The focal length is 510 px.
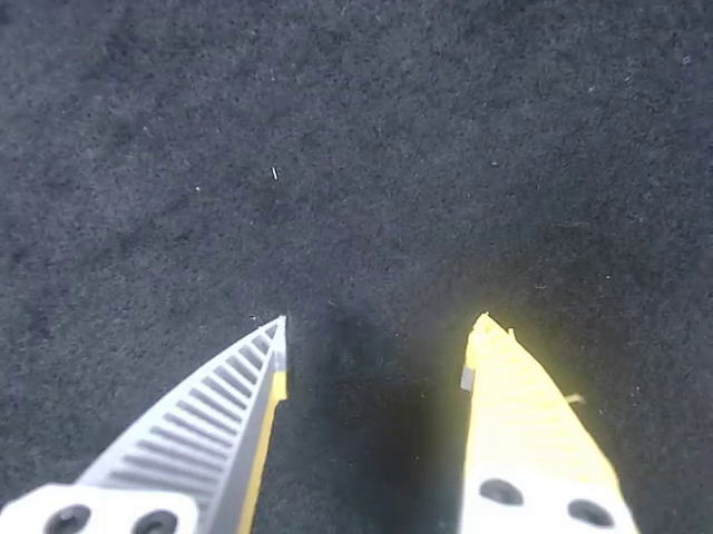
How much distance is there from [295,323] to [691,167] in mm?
131

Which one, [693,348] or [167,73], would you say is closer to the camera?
[167,73]

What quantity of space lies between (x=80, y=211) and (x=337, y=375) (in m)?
0.09

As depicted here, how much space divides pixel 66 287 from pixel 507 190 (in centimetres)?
12.9

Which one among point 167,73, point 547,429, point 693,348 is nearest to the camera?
point 547,429

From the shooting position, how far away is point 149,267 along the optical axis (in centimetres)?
14.3

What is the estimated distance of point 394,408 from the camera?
152 millimetres

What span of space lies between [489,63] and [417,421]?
4.24 inches

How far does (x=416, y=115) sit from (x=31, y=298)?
0.12 m

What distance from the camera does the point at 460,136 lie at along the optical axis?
0.15 m

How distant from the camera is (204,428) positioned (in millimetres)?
90

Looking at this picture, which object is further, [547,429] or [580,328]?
[580,328]

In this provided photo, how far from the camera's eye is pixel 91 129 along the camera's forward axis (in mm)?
138

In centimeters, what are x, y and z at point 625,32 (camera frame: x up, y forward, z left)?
(6.8, 15.1, -8.4)

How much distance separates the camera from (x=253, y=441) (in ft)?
0.31

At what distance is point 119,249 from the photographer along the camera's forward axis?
0.465ft

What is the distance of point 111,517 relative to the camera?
0.07m

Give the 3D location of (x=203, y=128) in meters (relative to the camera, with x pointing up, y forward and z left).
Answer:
(0.037, 0.141, 0.039)

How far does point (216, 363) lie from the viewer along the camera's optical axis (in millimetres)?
108

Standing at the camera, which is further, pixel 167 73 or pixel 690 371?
pixel 690 371

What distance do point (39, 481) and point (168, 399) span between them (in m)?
0.08

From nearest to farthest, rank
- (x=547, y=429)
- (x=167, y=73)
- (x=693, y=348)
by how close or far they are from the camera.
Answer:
(x=547, y=429), (x=167, y=73), (x=693, y=348)

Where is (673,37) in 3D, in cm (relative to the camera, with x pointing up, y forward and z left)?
(6.8, 15.3, -10.0)
